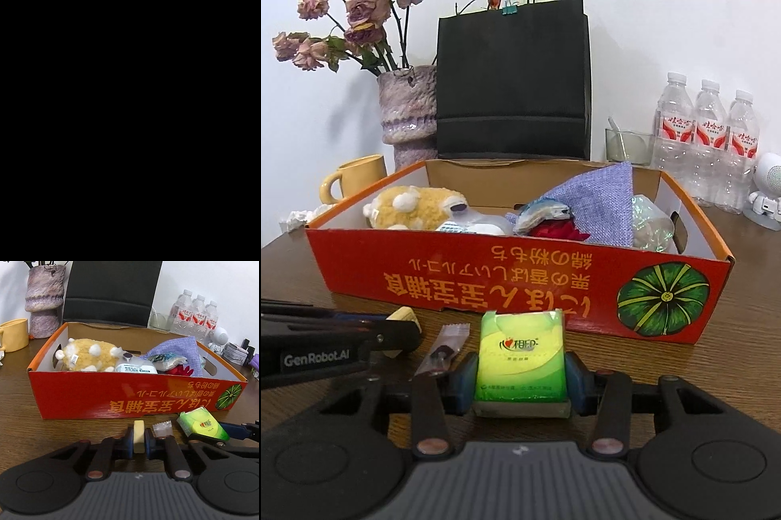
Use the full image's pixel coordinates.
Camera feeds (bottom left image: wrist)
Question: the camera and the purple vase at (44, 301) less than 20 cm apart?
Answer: no

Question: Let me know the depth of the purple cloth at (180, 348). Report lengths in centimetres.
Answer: about 27.7 cm

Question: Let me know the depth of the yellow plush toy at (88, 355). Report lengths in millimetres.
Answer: about 189 mm

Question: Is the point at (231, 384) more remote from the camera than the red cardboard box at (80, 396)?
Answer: yes

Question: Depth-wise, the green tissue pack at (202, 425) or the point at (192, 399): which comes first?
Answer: the green tissue pack at (202, 425)

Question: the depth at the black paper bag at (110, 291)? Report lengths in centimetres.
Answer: about 34.9 cm

